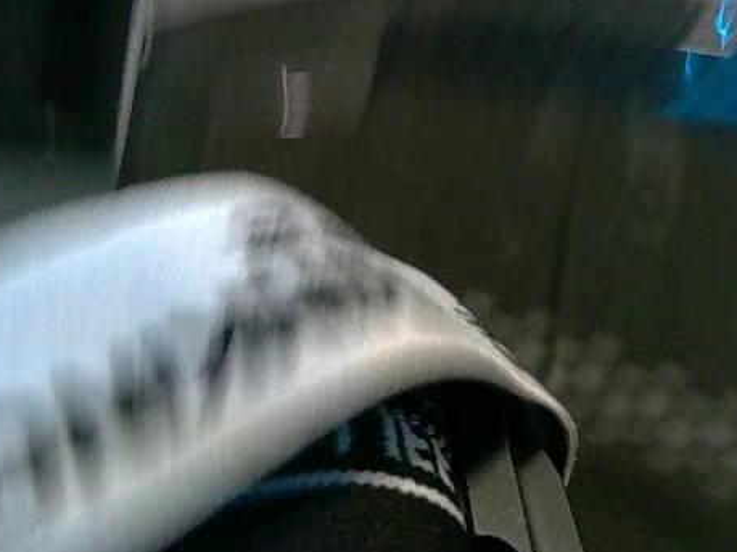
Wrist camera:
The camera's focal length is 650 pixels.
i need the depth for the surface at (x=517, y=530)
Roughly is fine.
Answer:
7 centimeters
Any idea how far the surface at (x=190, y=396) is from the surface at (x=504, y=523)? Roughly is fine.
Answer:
3 centimeters
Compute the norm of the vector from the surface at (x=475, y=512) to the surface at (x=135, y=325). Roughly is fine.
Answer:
4 centimeters
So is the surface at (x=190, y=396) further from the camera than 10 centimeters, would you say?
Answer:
No
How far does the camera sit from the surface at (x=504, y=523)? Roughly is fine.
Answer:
7 centimeters
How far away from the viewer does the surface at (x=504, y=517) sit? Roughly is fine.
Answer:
7 centimeters
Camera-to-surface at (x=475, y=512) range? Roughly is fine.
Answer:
7 centimeters
